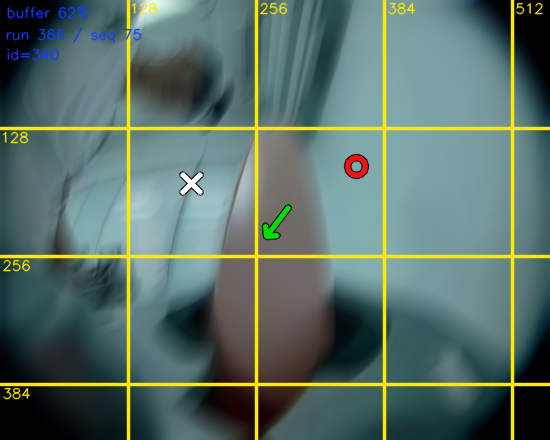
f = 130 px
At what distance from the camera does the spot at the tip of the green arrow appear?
6.9 cm
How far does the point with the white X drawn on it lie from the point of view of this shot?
105.4 cm
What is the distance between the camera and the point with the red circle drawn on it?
78.5 cm
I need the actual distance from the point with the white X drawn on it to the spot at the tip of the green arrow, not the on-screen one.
127.6 cm
